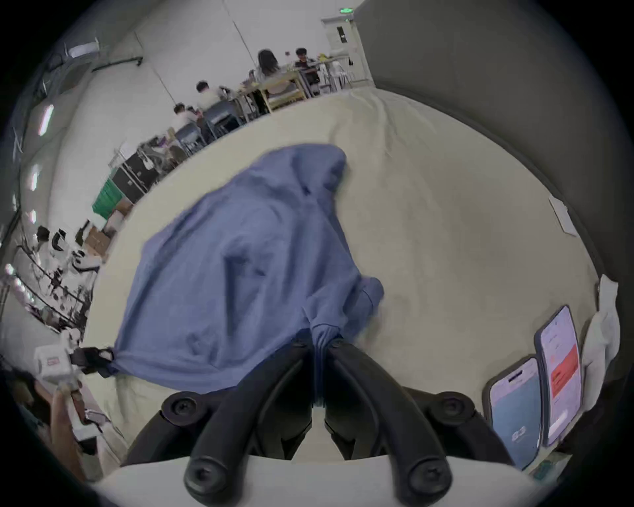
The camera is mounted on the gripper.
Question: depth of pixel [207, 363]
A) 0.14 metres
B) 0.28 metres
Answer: A

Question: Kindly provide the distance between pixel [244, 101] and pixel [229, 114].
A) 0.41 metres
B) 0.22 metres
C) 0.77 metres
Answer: C

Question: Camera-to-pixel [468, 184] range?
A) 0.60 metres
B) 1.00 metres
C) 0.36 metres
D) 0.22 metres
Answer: D

